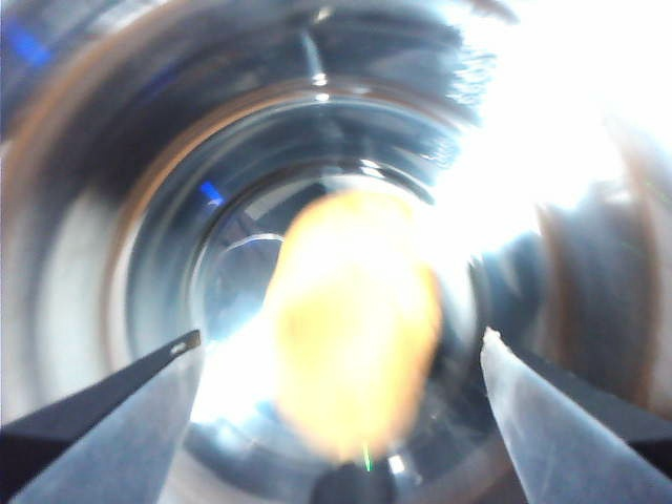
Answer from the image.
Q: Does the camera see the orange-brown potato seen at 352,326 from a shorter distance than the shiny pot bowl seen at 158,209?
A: yes
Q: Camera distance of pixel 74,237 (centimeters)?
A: 16.3
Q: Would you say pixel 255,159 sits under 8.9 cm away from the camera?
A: no
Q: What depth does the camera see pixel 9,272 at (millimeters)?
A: 146
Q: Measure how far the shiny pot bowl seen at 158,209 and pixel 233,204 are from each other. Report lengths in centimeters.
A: 3.0
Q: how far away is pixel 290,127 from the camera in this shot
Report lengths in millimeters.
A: 183
